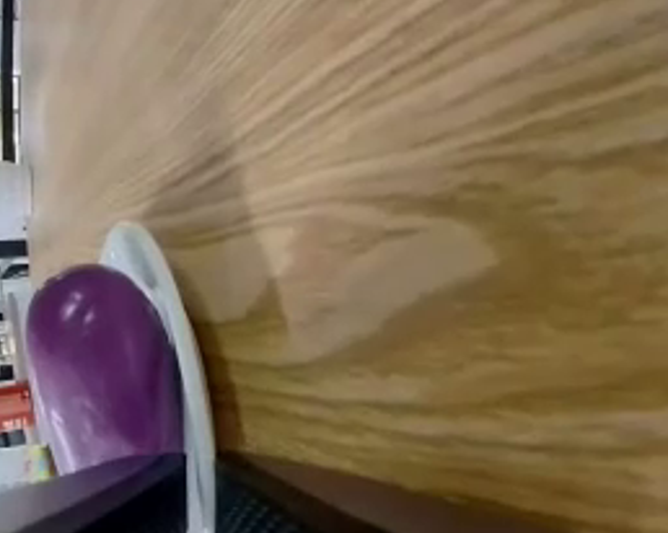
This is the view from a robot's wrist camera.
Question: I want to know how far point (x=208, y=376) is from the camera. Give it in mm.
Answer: 109

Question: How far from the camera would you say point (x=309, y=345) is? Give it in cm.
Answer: 8.3

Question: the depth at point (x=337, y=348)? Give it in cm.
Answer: 7.8

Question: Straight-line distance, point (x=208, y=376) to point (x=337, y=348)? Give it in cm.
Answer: 5.1

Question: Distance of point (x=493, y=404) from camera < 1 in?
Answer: No

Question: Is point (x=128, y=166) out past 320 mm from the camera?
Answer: No

